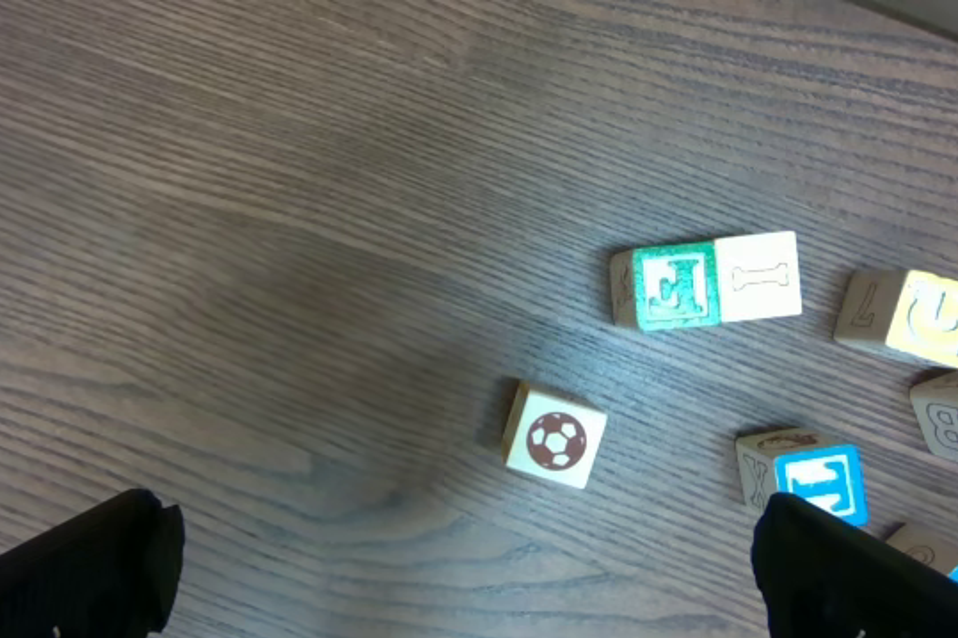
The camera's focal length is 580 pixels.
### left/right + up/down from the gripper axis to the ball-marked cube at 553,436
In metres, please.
0.040 metres right; 0.058 metres down

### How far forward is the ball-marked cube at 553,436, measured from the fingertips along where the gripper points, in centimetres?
around 10.0 centimetres

